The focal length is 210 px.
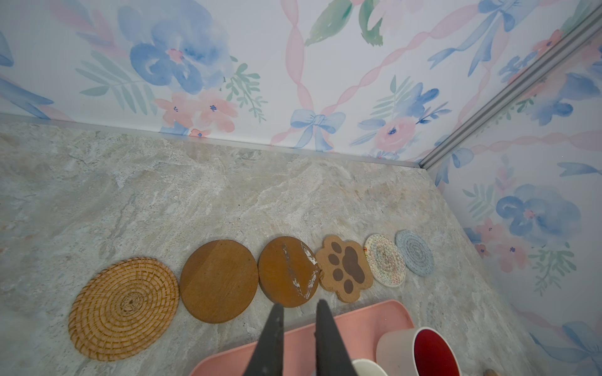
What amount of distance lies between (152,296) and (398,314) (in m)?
0.395

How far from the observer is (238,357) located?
0.267 metres

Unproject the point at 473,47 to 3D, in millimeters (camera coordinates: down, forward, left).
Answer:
(-296, 461, -386)

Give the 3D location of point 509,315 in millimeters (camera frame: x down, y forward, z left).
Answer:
(286, 519, -527)

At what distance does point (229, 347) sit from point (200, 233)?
154mm

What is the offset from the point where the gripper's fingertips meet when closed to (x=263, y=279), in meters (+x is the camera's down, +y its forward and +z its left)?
(0.077, 0.229, 0.051)

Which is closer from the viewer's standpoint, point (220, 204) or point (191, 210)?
point (191, 210)

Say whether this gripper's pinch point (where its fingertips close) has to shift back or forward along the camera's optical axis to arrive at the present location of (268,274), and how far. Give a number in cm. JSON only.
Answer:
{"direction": "forward", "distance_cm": 23.6}

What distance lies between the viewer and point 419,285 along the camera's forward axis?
0.444 meters

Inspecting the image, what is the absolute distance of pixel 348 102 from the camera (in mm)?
487

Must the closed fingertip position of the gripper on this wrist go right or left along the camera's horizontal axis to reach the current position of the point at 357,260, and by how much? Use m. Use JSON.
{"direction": "right", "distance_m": 0.119}

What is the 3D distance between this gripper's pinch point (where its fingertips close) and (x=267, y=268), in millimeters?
252

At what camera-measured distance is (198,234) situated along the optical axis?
1.085 ft

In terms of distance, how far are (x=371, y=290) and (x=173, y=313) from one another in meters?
0.323

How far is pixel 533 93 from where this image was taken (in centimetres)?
55.6

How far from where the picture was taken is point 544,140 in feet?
1.764

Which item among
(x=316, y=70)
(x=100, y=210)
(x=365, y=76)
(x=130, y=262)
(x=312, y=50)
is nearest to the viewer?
(x=130, y=262)

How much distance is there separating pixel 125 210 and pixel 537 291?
92.7cm

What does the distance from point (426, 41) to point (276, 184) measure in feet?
1.333

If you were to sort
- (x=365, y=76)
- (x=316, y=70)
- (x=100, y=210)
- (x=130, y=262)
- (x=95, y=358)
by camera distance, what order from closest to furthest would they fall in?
(x=95, y=358)
(x=130, y=262)
(x=100, y=210)
(x=316, y=70)
(x=365, y=76)

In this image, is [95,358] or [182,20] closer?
[95,358]

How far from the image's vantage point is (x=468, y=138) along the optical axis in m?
0.682

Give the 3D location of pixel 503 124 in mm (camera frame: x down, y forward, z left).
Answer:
(-181, 609, -598)

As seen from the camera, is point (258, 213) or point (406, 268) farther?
point (406, 268)

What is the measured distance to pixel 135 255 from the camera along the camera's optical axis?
28.6 centimetres

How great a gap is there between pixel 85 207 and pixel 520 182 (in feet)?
3.115

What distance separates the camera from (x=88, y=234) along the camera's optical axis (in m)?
0.278
